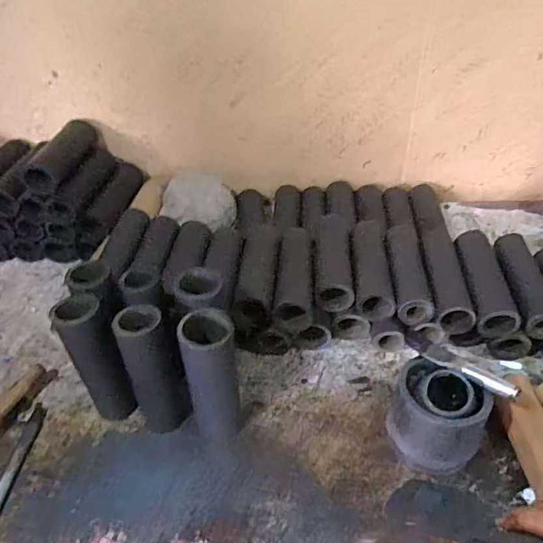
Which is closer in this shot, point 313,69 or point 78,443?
point 78,443

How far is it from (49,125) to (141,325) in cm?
57.4

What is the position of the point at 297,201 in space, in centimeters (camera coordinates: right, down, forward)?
(5.0, -13.5, 93.0)

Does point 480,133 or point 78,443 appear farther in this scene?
point 480,133

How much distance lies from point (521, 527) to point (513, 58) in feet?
2.519

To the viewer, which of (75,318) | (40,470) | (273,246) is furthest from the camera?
(273,246)

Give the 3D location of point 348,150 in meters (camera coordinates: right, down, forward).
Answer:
(0.149, -0.231, 0.927)

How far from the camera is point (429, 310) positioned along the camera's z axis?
0.654 meters

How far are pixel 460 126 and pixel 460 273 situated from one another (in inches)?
13.32

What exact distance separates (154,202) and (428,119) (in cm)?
52.7

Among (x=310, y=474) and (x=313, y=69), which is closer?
(x=310, y=474)

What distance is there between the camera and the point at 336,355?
27.47 inches

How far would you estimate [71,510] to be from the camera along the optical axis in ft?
1.743

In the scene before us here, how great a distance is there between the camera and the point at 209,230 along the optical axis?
79.9cm

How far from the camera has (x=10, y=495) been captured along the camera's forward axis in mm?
544

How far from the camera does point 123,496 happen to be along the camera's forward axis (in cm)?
54.6

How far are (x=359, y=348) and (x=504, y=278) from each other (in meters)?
0.231

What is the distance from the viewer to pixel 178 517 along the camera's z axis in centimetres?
52.4

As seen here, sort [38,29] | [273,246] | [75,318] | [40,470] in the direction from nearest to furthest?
[75,318] → [40,470] → [273,246] → [38,29]

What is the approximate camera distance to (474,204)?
3.235 feet

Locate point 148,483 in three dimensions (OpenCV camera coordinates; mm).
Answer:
(-142, 246, 555)

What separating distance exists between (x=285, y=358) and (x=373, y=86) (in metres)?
0.499

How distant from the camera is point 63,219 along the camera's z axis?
83.0 centimetres
